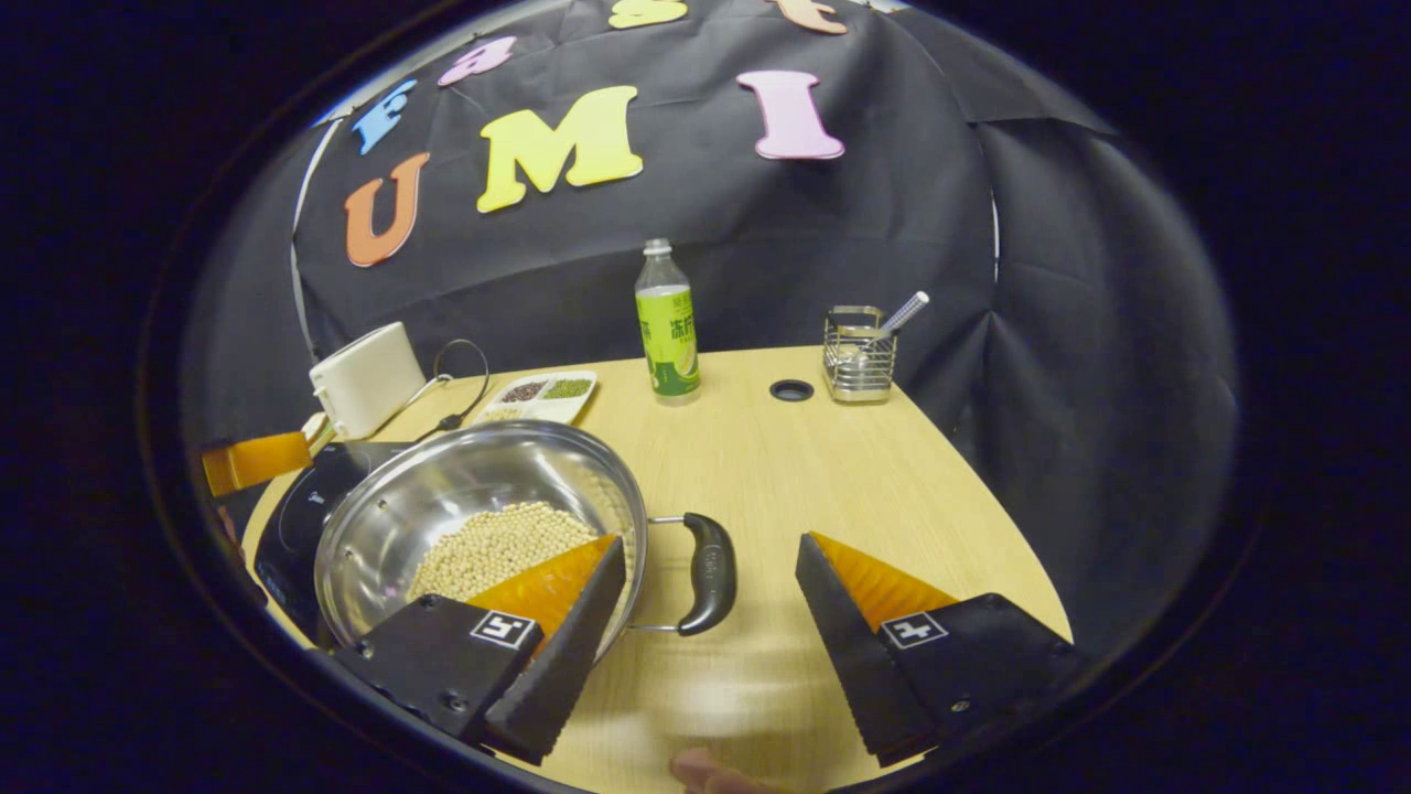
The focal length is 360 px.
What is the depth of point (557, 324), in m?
0.663
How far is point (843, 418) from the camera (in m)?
0.374
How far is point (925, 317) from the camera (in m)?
0.652
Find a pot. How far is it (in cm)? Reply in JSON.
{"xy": [497, 464], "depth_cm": 26.5}
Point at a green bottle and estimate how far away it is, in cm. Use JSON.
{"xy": [664, 288], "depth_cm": 35.6}
